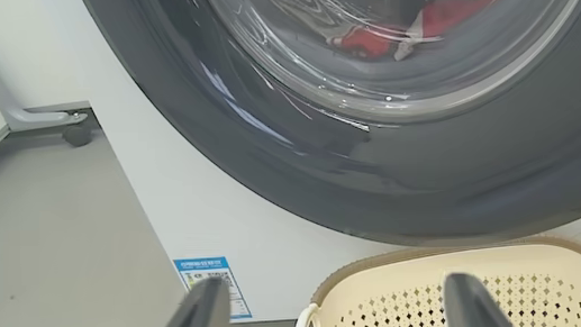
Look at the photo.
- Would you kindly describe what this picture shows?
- The picture shows a close view of the lower part of a white front-loading washing machine with a dark round door, a cream perforated basket in front of it, and a grey floor to the left.
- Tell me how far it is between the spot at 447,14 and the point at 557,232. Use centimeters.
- 23.8 cm
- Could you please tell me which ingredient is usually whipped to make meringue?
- Egg whites
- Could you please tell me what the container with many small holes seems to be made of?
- It seems to be made of plastic.
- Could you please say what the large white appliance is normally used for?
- It is normally used for washing clothes and other laundry.
